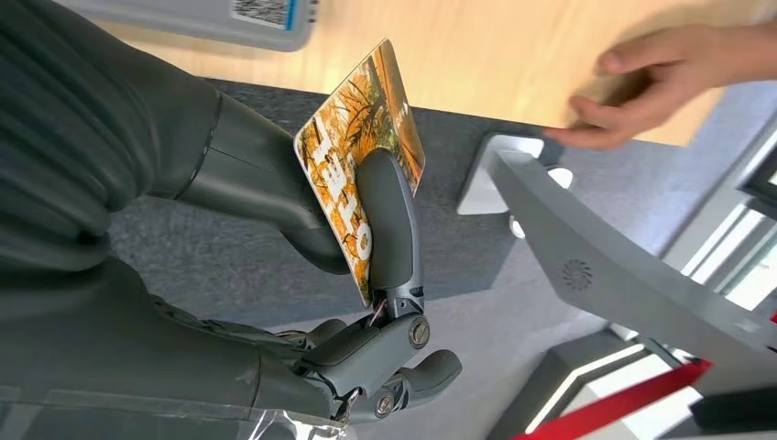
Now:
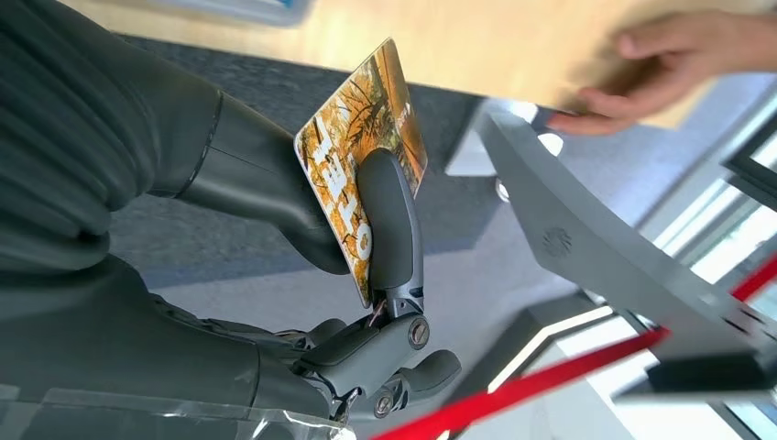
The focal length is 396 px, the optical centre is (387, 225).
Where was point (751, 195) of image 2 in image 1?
[775, 219]
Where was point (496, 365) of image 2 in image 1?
[525, 412]
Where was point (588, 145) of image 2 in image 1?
[598, 176]
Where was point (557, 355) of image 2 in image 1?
[590, 397]
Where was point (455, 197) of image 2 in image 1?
[469, 236]
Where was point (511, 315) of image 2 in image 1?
[536, 358]
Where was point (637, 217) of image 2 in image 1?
[658, 247]
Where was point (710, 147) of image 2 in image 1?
[724, 172]
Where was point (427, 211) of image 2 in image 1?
[441, 251]
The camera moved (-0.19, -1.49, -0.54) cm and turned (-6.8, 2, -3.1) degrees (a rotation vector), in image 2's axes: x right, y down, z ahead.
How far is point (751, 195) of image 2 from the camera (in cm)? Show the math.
Same point in image 1: (775, 219)
Lens distortion: small
With the camera's turn undone = (775, 219) rotated by (6.8, -2, 3.1) degrees = (752, 193)
Disparity in y = 193 − 195 = -2 px, too small to triangulate
Depth by eye ≈ 283.1 cm
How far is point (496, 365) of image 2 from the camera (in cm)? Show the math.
Same point in image 1: (525, 412)
Lens distortion: small
With the camera's turn undone = (525, 412) rotated by (6.8, -2, 3.1) degrees = (495, 362)
Disparity in y = 362 − 365 = -3 px, too small to triangulate
Depth by eye ≈ 337.1 cm
